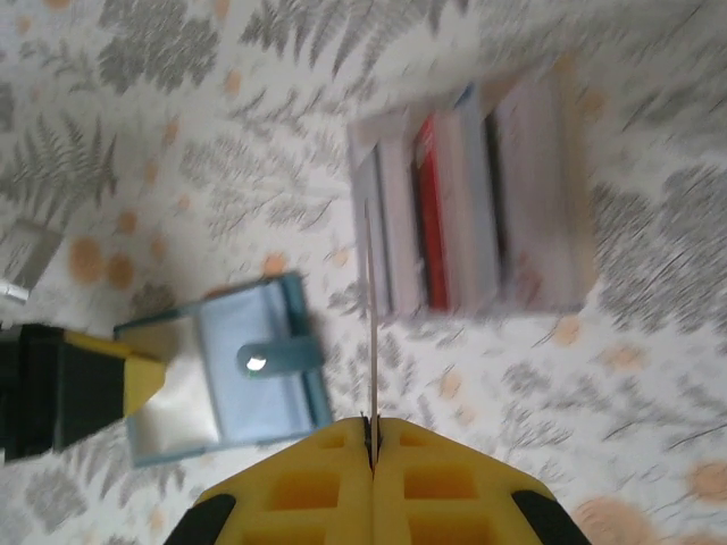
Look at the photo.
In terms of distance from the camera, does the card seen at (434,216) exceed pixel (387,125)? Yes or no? no
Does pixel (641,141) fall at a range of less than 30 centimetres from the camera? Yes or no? yes
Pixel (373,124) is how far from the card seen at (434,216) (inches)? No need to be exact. It comes to 4 inches.
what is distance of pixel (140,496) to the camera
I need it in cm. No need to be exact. Around 34 centimetres.
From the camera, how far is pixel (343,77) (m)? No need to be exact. It's about 0.28 metres away.
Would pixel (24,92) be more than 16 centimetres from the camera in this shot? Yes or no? yes
